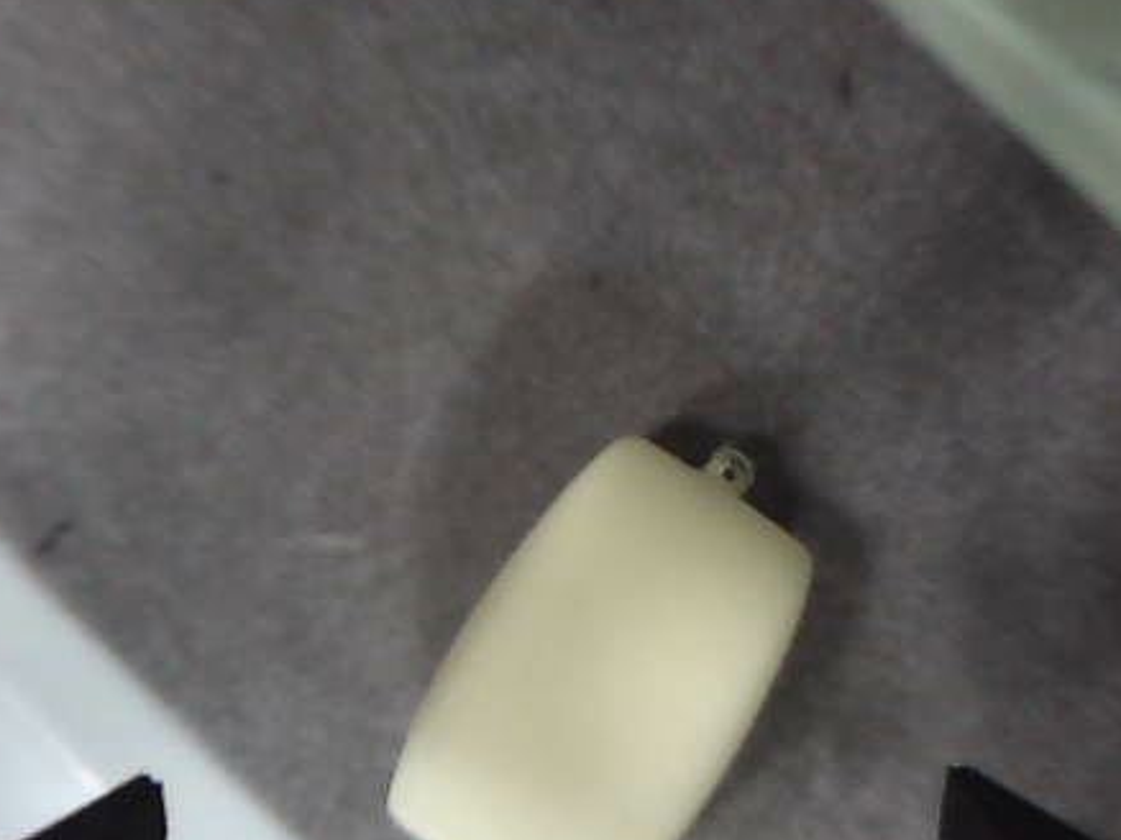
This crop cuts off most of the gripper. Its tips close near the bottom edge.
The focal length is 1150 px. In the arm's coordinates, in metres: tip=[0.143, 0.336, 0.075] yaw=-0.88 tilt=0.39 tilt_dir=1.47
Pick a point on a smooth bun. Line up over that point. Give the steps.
Smooth bun: pixel (607, 682)
Going straight down, the gripper lands at: (609, 754)
Offset right in the image ~ 0.000 m
Offset up in the image ~ 0.009 m
Image right, in the arm's axes = (cos(yaw), sin(yaw)) = (cos(-0.88), sin(-0.88)) = (0.637, -0.771)
Image up, in the arm's axes = (-sin(yaw), cos(yaw)) = (0.771, 0.637)
Move = offset right * image right + offset up * image up = 0.000 * (0.637, -0.771) + 0.009 * (0.771, 0.637) = (0.007, 0.006) m
Goal = tip + move = (0.143, 0.336) + (0.007, 0.006) = (0.150, 0.342) m
Length of the move = sqrt(0.007**2 + 0.006**2) = 0.009 m
Lined up before the move (within 0.02 m)? 0.009 < 0.02, so yes
